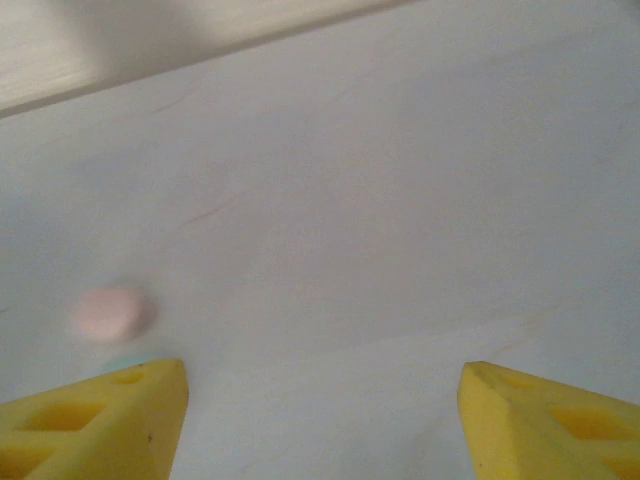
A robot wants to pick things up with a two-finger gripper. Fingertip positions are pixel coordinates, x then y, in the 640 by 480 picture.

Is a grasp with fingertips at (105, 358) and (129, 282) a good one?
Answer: Yes

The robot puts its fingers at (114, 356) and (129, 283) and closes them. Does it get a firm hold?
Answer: Yes

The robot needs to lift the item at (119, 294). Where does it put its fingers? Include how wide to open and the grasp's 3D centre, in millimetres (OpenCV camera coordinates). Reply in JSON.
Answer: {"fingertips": [[111, 356], [127, 284]], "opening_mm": 61, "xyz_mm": [-163, 65, 321]}

